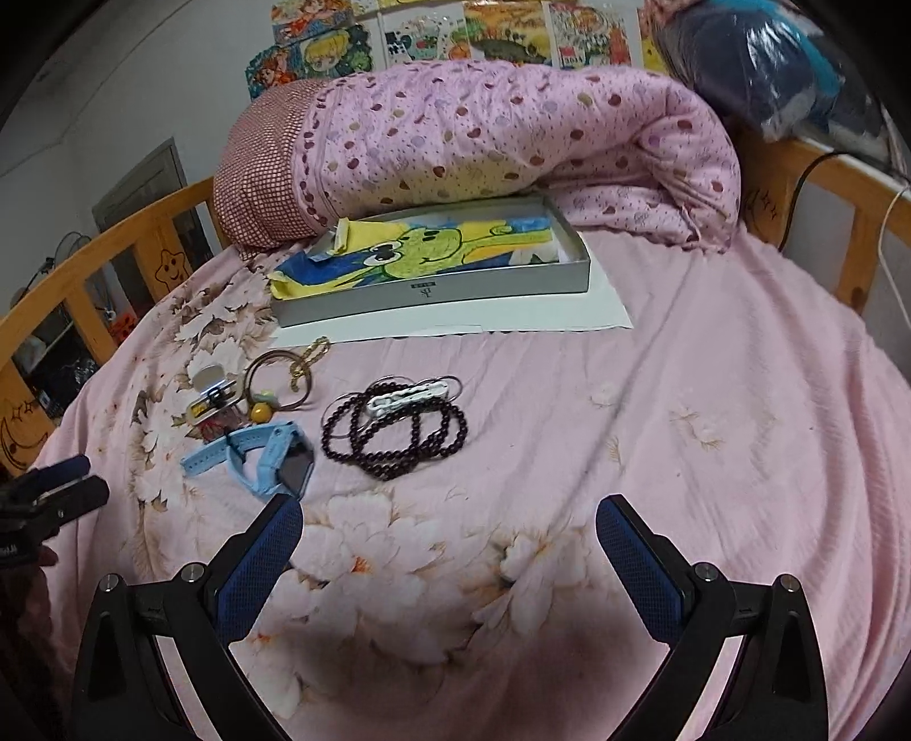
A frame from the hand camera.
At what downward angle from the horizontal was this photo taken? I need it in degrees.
About 39 deg
